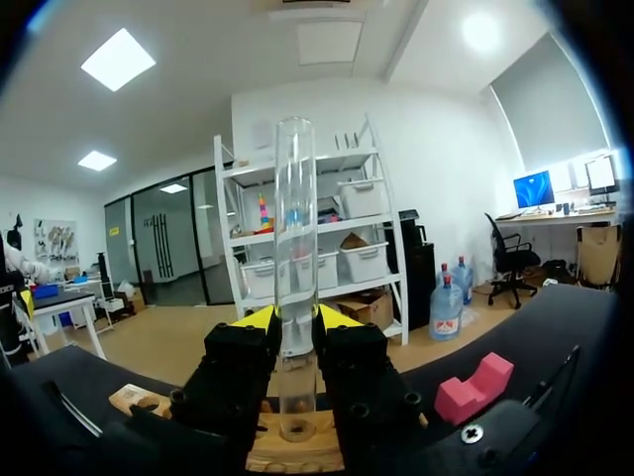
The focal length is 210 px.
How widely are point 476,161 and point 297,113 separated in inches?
83.96

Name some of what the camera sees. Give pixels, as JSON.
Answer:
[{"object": "test tube", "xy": [295, 198]}]

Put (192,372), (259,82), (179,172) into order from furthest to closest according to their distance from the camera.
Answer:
(179,172)
(259,82)
(192,372)

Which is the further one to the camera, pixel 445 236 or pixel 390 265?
pixel 445 236

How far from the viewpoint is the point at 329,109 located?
1808 mm

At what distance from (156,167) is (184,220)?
1.265 meters

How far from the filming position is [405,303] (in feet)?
4.262

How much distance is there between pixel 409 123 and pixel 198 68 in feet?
7.121

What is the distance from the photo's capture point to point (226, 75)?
1.515 meters

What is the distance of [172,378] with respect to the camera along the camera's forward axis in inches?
43.56

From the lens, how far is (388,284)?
1.563 m

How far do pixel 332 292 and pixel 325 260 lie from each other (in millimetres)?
213

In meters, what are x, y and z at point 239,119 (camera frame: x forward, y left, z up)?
(1.814, 0.638, 1.111)

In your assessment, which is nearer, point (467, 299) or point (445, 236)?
point (467, 299)

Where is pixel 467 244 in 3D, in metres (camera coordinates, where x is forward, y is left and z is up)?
(1.777, -1.794, -0.151)

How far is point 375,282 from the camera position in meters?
1.285

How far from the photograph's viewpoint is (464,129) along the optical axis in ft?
5.691

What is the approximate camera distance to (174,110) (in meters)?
1.829
